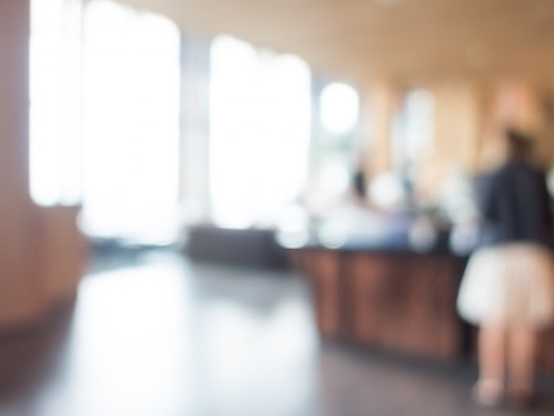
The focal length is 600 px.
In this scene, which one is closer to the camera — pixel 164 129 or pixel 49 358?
pixel 49 358

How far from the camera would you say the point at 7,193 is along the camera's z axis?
506 centimetres

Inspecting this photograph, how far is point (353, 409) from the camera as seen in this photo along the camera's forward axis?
11.6 ft

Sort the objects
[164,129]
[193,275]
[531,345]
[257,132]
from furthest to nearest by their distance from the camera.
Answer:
[257,132], [164,129], [193,275], [531,345]

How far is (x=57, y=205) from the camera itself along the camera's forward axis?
20.4 feet

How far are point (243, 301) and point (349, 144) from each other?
8405 millimetres

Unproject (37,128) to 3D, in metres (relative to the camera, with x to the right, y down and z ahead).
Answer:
(-3.34, -1.11, 8.14)

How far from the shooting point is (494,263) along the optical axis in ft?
11.7

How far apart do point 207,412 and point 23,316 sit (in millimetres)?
2658

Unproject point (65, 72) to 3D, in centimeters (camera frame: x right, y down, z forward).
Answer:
(-321, -206, 889)

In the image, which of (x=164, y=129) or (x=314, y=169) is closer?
(x=164, y=129)

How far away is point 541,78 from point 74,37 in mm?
10116

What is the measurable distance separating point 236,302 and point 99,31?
5344mm

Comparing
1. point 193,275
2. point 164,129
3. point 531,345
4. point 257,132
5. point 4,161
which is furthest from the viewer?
point 257,132

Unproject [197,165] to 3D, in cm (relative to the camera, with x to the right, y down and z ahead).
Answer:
(-155, -83, 1153)

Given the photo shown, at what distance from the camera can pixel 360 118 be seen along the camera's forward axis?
1441 cm

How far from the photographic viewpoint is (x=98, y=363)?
431 centimetres

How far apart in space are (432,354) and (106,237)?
700 cm

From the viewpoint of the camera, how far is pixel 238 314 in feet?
19.3

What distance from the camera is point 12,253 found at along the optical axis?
5.17 meters

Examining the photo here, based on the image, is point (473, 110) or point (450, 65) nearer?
point (450, 65)

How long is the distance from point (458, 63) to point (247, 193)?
4.87 metres

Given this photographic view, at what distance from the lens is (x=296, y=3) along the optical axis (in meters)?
7.28
